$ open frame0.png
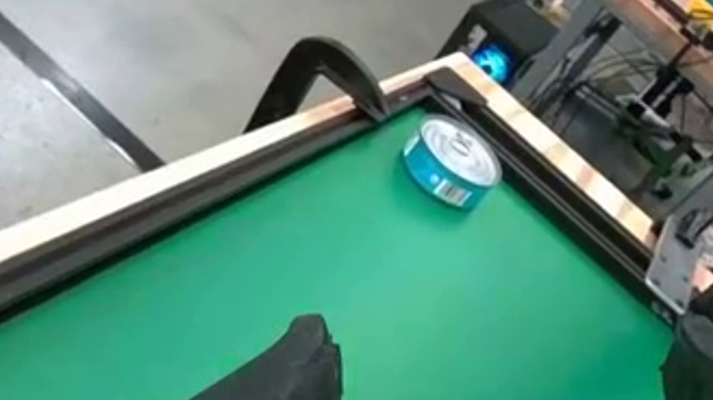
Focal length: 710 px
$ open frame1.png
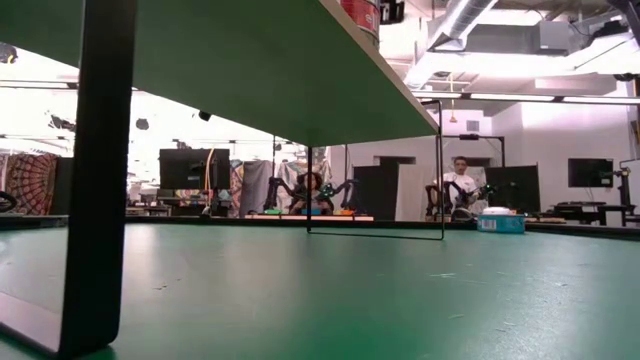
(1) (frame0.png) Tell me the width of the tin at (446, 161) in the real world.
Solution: 78 mm
